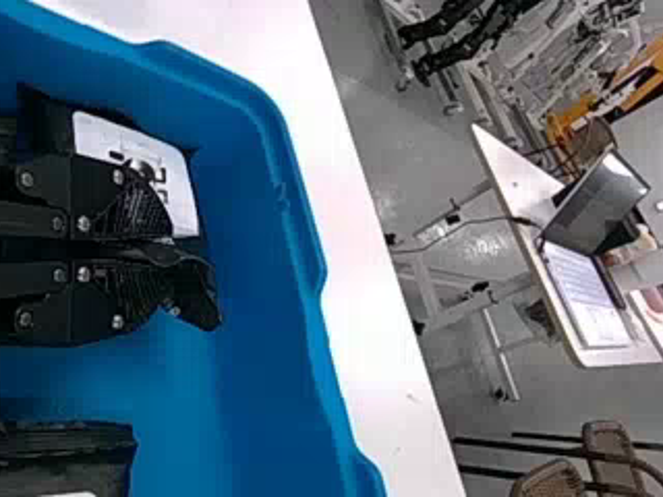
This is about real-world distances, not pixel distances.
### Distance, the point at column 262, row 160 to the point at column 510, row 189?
92.8 centimetres

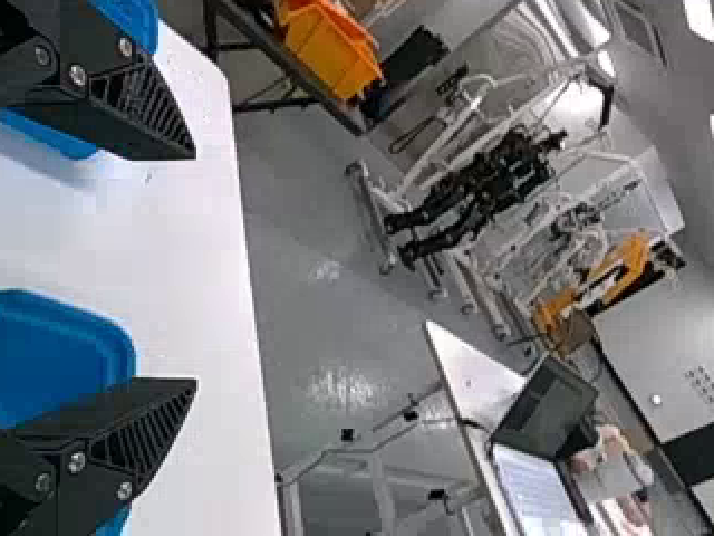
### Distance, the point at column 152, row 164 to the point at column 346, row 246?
247.5 centimetres

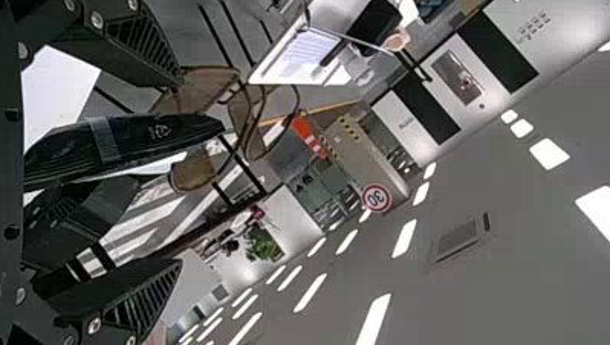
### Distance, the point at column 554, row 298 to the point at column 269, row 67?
242.5 centimetres

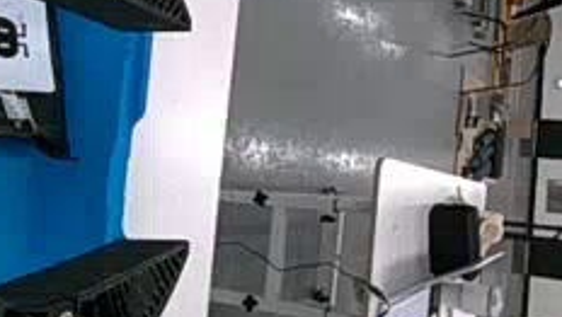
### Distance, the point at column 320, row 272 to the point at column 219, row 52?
199.5 centimetres

